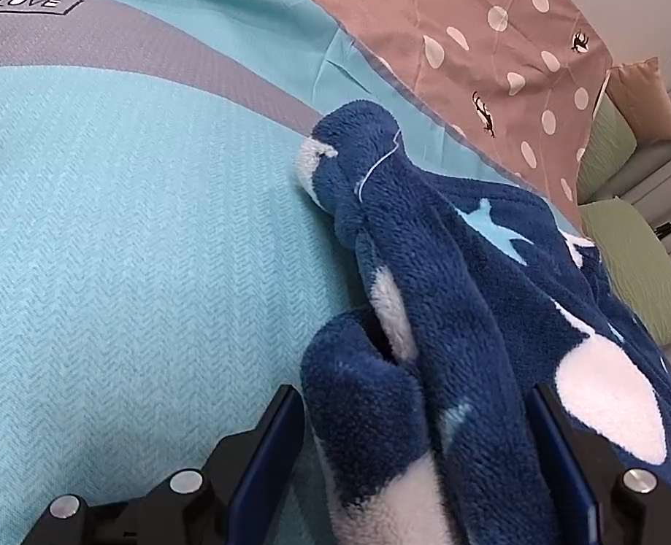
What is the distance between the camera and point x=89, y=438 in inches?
~3.4 in
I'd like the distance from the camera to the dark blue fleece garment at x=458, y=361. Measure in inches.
~3.5 in
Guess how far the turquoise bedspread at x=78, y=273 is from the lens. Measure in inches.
~4.4 in
